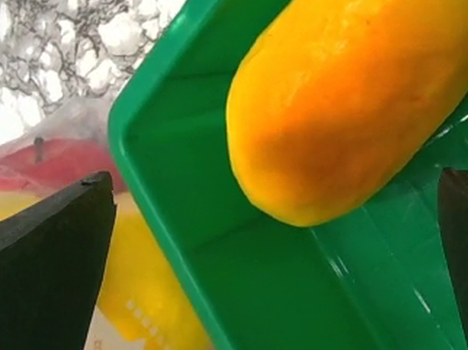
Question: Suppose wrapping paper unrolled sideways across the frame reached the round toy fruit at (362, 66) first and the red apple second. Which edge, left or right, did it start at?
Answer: right

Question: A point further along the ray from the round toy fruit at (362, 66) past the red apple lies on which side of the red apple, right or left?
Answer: left

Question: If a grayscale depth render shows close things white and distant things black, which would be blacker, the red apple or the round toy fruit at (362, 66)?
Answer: the red apple

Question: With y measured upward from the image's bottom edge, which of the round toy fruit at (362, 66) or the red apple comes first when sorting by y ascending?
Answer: the red apple

